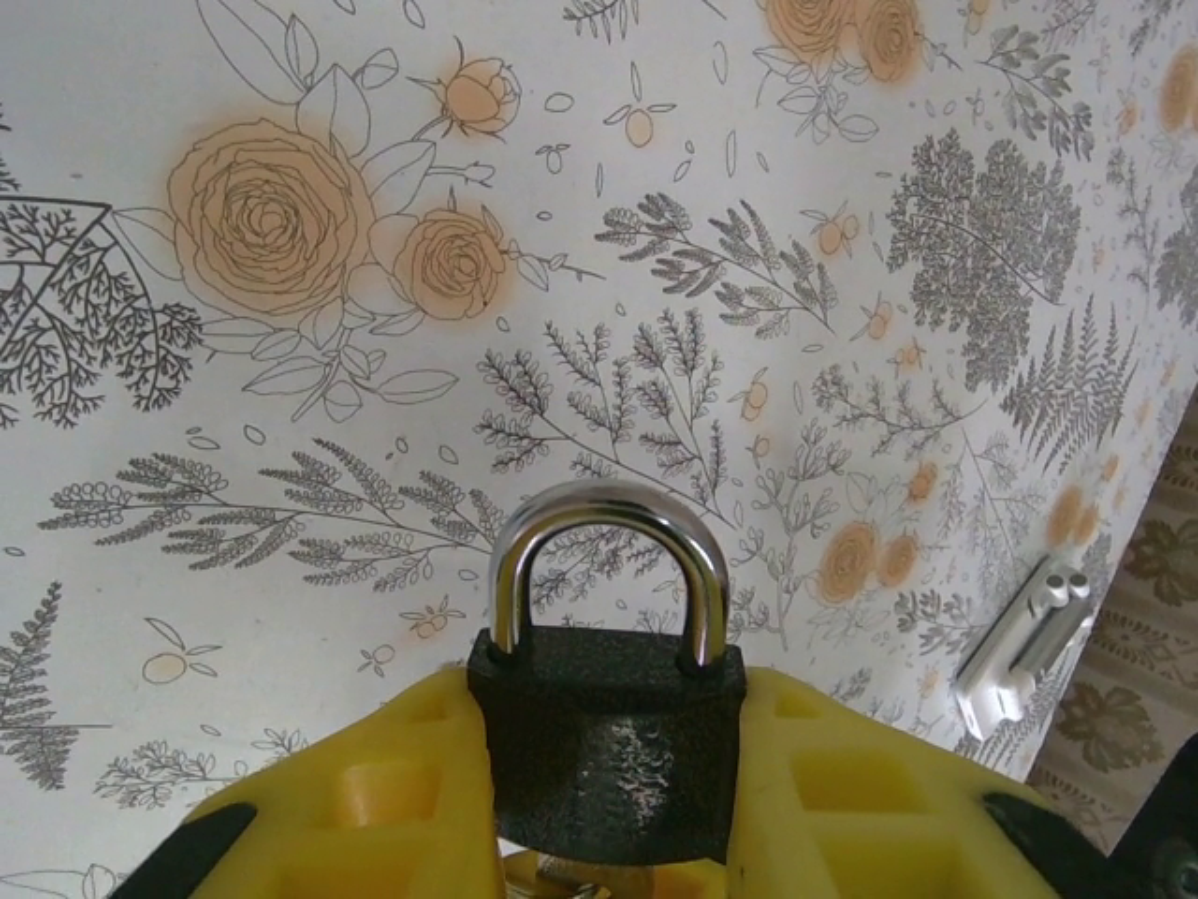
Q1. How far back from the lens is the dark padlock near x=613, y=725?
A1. 7.9 cm from the camera.

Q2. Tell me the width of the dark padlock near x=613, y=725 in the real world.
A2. That'd be about 3.2 cm.

